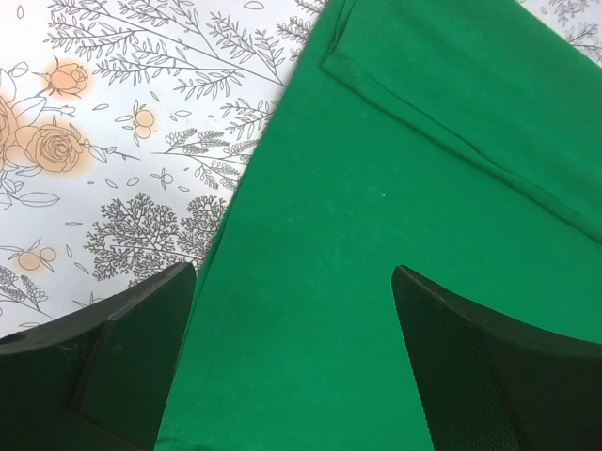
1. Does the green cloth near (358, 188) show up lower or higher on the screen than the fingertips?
higher
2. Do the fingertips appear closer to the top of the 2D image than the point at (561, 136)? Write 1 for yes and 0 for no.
0
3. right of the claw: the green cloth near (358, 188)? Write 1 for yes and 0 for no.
1
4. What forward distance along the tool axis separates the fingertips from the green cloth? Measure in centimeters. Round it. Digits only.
9
